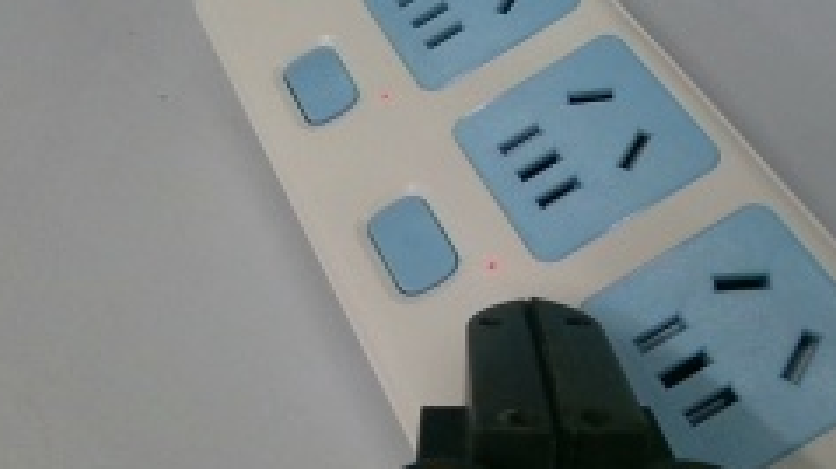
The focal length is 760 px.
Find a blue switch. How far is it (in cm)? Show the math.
Pixel: (320, 82)
Edges: (295, 99), (348, 72)
Size in pixels = sqrt((348 - 295)^2 + (99 - 72)^2) = 59 px
Real size ≈ 1.1 cm
Distance from the camera = focal length * real size / size in pixels = 760 * 1.1 / 59 = 14.2 cm
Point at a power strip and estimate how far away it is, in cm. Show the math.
Pixel: (508, 162)
Edges: (389, 401), (715, 110)
Size in pixels = sqrt((715 - 389)^2 + (401 - 110)^2) = 437 px
Real size ≈ 7.1 cm
Distance from the camera = focal length * real size / size in pixels = 760 * 7.1 / 437 = 12.3 cm
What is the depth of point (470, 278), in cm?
12.3
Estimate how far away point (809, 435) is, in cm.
10.2
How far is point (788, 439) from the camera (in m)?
0.102
